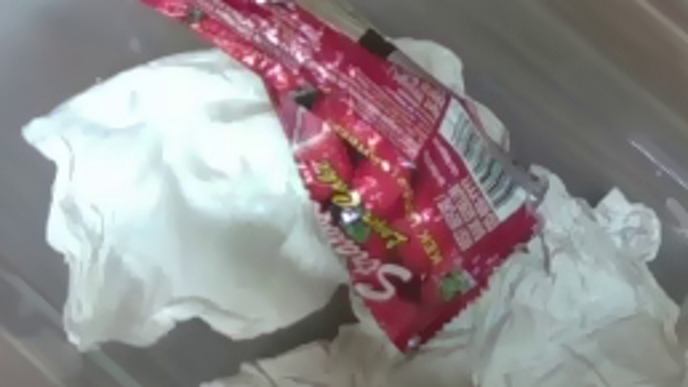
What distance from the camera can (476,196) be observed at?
0.238 metres

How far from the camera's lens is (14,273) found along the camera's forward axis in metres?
0.310

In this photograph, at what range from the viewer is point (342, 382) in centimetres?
26.5

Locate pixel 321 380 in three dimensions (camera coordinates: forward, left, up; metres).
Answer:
(0.268, 0.006, -0.057)

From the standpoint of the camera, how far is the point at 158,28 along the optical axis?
31.2cm

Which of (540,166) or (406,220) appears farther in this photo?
(540,166)

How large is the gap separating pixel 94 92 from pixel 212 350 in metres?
0.088

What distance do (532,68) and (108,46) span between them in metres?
0.144

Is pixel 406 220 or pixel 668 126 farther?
pixel 668 126

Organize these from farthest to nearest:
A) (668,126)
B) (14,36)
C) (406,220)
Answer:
(14,36) → (668,126) → (406,220)

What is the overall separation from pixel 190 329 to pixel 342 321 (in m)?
0.052

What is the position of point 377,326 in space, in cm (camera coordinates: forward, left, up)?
(26.6, -1.1, -4.1)

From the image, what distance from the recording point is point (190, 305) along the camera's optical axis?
0.285 meters

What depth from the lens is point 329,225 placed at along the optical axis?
0.858 ft

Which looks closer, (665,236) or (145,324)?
(665,236)

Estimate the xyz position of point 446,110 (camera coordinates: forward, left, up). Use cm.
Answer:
(24.3, -2.9, 2.3)

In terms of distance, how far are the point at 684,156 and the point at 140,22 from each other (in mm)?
189

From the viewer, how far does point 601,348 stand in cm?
25.3

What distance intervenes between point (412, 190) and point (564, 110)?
0.222 feet

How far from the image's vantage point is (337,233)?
0.261m

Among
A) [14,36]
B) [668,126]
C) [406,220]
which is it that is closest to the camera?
[406,220]

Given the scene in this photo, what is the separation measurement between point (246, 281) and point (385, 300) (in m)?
0.050

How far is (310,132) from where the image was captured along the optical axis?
26.4cm
